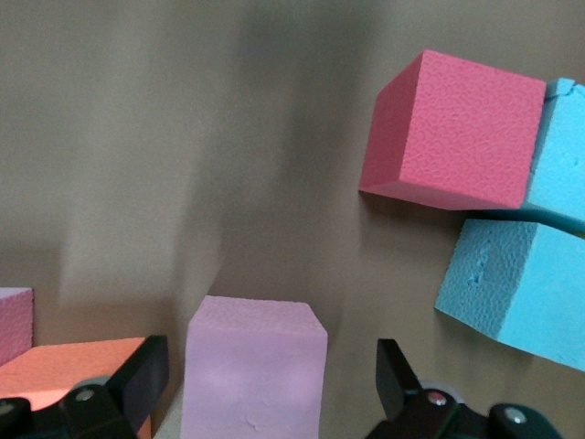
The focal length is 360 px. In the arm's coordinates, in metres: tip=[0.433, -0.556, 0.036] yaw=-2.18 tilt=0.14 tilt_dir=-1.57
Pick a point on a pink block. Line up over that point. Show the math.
Pink block: pixel (256, 369)
Spot straight below the gripper: (273, 357)
Offset right in the picture ≈ -0.008 m
Offset up in the picture ≈ 0.001 m
Picture right, in the arm's axes = (cos(yaw), sin(yaw)) = (cos(-2.18), sin(-2.18)) = (-0.572, -0.820)
Picture up, in the arm's axes = (-sin(yaw), cos(yaw)) = (0.820, -0.572)
Move = offset right × picture right + offset up × picture up = -0.008 × (-0.572, -0.820) + 0.001 × (0.820, -0.572) = (0.005, 0.006) m
Goal = tip + move = (0.433, -0.556) + (0.005, 0.006) = (0.438, -0.550) m
Distance to move = √(0.005² + 0.006²) = 0.008 m
Lined up before moving (within 0.02 m)? 0.008 < 0.02, so yes
